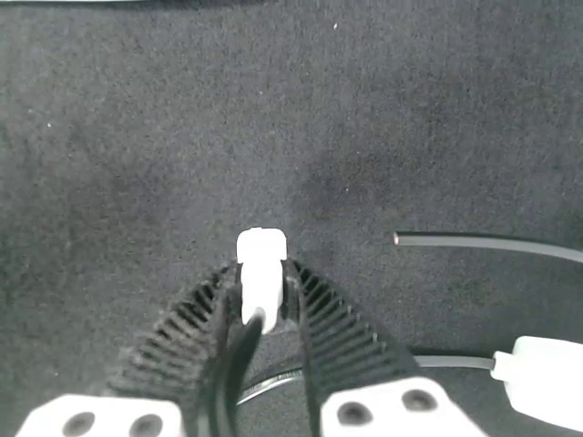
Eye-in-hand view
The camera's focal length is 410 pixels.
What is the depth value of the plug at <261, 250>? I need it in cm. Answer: 12.3 centimetres
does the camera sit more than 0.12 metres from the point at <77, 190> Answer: Yes
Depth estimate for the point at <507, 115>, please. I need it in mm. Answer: 155 millimetres
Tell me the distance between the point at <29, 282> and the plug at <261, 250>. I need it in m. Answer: 0.103 metres
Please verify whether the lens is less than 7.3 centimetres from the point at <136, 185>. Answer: No
